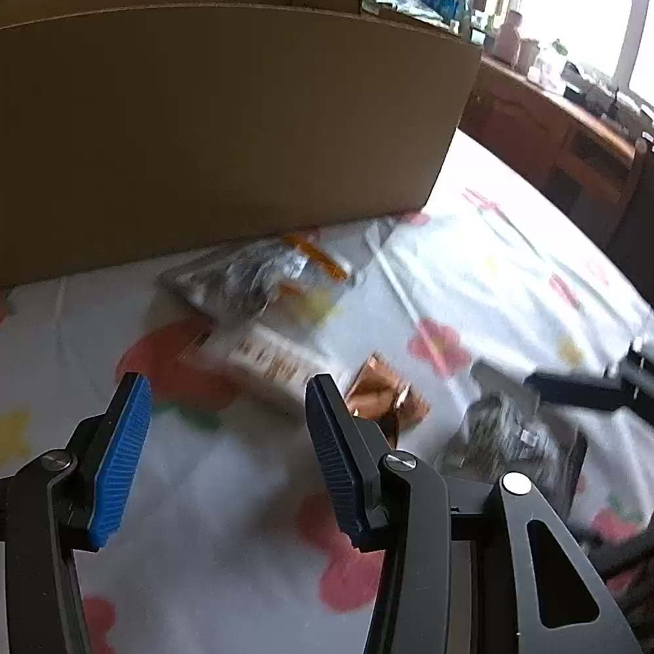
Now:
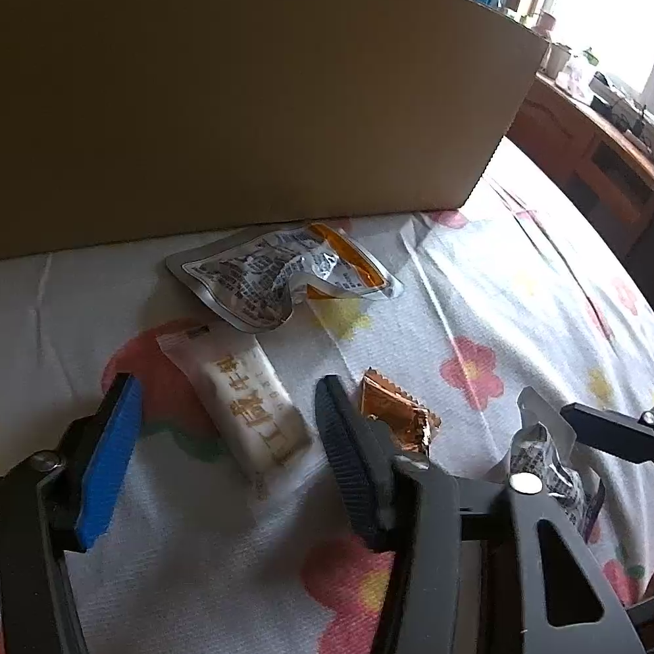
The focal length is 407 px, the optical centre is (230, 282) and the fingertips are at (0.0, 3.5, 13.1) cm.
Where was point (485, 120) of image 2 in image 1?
[433, 129]
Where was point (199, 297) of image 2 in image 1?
[190, 301]
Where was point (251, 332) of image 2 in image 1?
[236, 325]
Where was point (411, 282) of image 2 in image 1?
[376, 275]
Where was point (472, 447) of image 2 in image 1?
[443, 411]
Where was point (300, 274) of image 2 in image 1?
[272, 275]
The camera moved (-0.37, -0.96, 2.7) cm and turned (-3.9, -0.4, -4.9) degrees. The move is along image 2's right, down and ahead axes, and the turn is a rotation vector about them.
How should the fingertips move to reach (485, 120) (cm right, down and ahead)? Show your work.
Same point in image 1: (433, 129)
Lens distortion: too large to triangulate
Depth by eye ≈ 14.5 cm
Right of the camera ≈ 11.4 cm
Down from the camera ≈ -7.2 cm
From the fingertips = (right, down, depth) − fingertips = (11.4, -7.2, 14.5) − (0.0, 3.5, 13.1) = (11.4, -10.7, 1.4) cm
Between the fingers? no
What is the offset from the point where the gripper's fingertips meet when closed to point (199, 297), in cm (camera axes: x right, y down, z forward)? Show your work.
Same point in image 1: (190, 301)
Lens distortion: small
With the camera's turn undone = (190, 301) rotated by (3.9, 0.4, 4.9) degrees = (193, 270)
Shift in y = 270 − 297 = -27 px
Pixels from centre = 270 − 282 = -12 px
Depth = (focal length × move down − pixels from centre × move ahead) / shift = (407 × (-0.96) − (-12) × 2.7) / (-27) = (-390.72 − (-32.4)) / (-27) = -358.32 / (-27) = 13.3 cm
Right of the camera = (x − centre x) × depth / focal length = (199 − 230) × 13.3 / 407 = -1.0 cm
Down from the camera = (y − centre y) × depth / focal length = (297 − 282) × 13.3 / 407 = 0.5 cm
From the fingertips = (right, down, depth) − fingertips = (-1.0, 0.5, 13.3) − (0.0, 3.5, 13.1) = (-1.0, -3.0, 0.2) cm
Between the fingers? no
